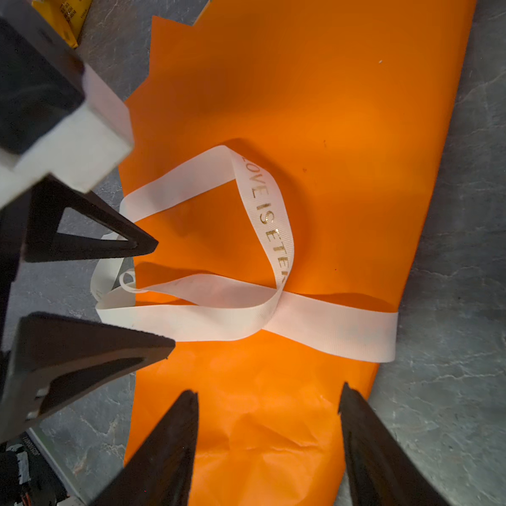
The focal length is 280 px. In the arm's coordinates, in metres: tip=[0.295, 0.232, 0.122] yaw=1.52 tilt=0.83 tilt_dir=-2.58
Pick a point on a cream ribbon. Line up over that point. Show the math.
Cream ribbon: pixel (254, 307)
Going straight down, the gripper lands at: (341, 360)
Offset right in the image ~ -0.054 m
Offset up in the image ~ 0.028 m
Image right, in the arm's axes = (cos(yaw), sin(yaw)) = (cos(1.52), sin(1.52)) = (0.051, 0.999)
Image up, in the arm's axes = (-sin(yaw), cos(yaw)) = (-0.999, 0.051)
Move = offset right * image right + offset up * image up = -0.054 * (0.051, 0.999) + 0.028 * (-0.999, 0.051) = (-0.031, -0.053) m
New position = tip + move = (0.295, 0.232) + (-0.031, -0.053) = (0.264, 0.179) m
Distance to move = sqrt((-0.031)**2 + (-0.053)**2) = 0.061 m
Lined up to begin with (within 0.02 m)? 0.061 >= 0.02, so no
